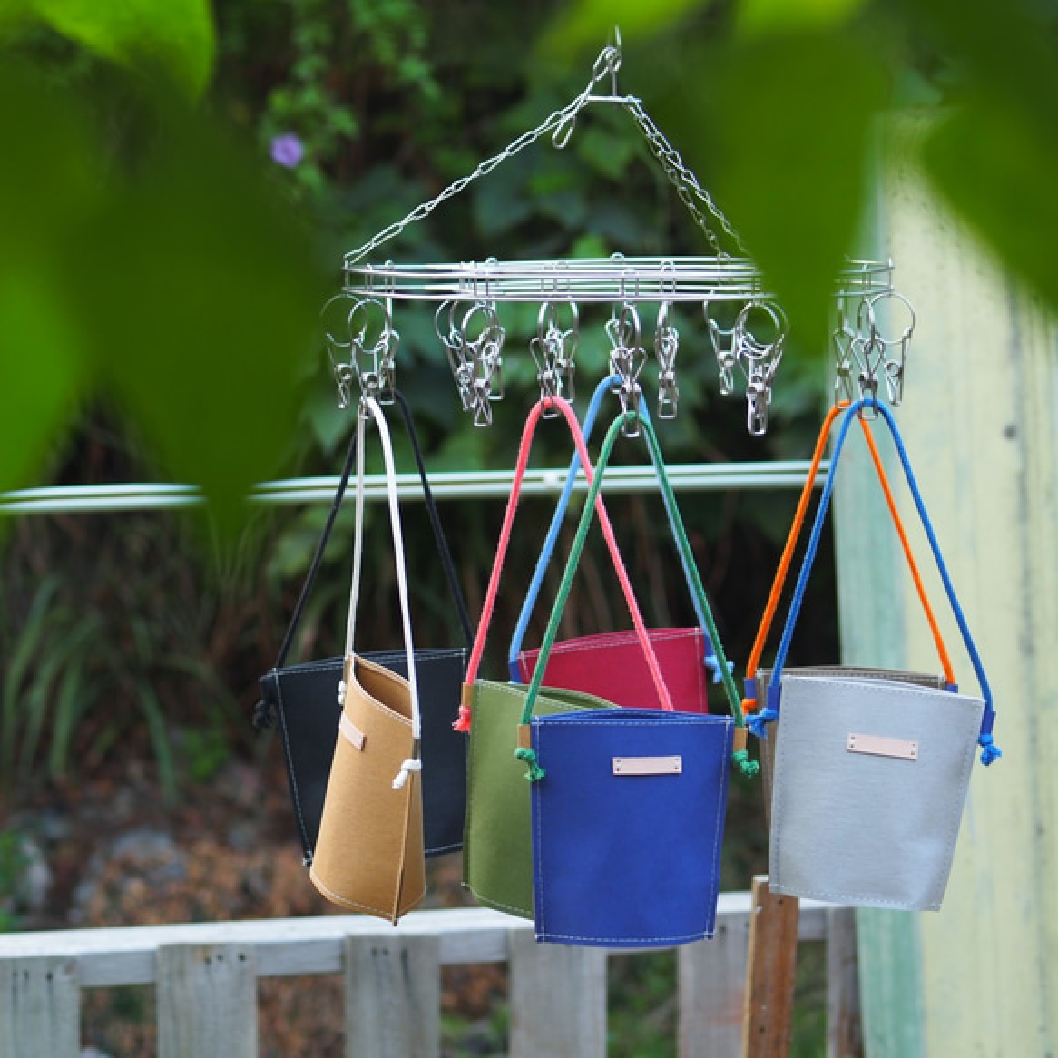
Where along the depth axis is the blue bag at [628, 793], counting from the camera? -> 4.6 ft.
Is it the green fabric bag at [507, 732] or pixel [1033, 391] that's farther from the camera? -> Pixel [1033, 391].
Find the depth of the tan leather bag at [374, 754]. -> 4.9 ft.
